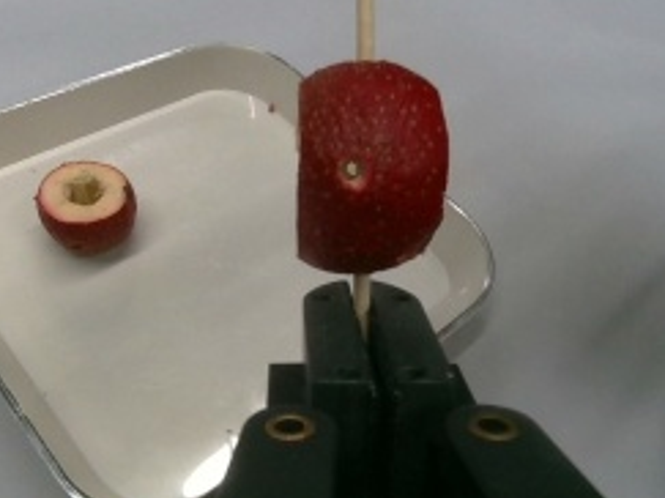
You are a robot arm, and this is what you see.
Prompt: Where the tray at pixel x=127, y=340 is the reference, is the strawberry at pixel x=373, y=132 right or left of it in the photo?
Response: Right

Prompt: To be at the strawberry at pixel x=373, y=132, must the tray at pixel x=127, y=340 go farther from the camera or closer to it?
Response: Closer

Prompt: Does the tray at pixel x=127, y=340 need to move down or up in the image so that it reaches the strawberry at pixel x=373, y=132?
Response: Up

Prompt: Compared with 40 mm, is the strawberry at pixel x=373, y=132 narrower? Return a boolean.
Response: True

